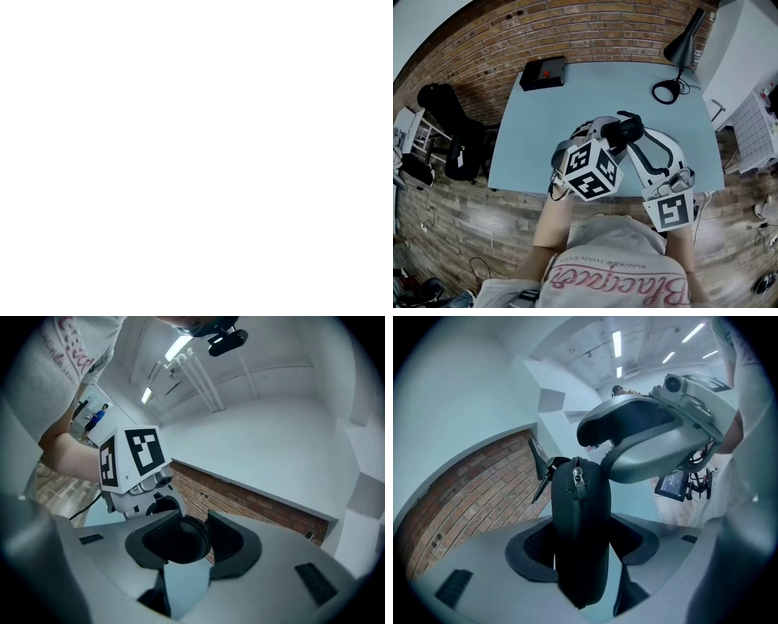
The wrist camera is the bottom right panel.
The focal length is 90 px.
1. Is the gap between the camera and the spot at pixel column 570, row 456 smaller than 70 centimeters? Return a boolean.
False
